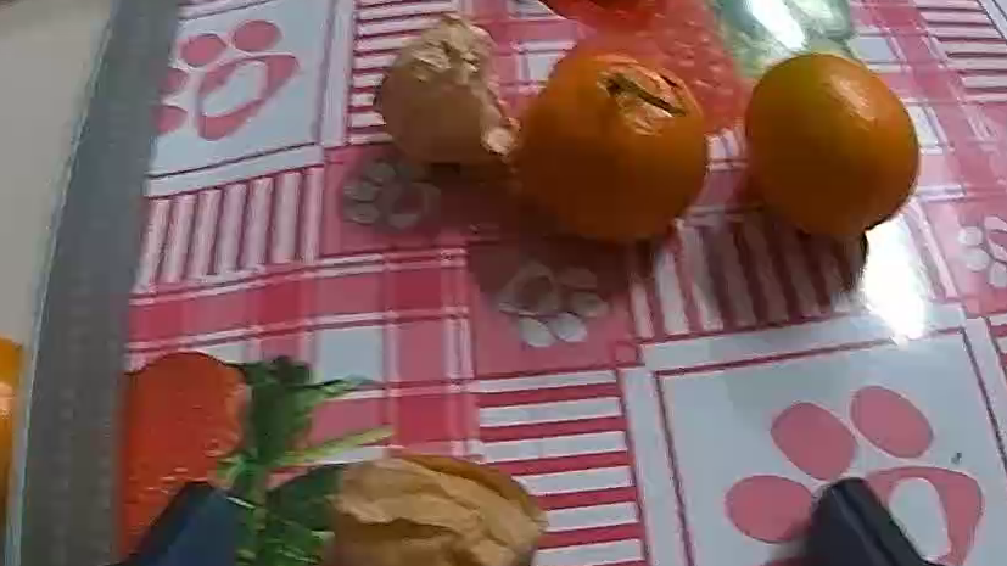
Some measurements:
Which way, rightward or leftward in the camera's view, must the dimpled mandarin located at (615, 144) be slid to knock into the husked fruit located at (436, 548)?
leftward

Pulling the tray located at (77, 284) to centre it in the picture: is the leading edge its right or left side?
right

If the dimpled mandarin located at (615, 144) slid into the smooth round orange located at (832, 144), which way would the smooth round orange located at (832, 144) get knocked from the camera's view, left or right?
right

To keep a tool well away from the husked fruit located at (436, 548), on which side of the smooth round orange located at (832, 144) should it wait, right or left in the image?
right

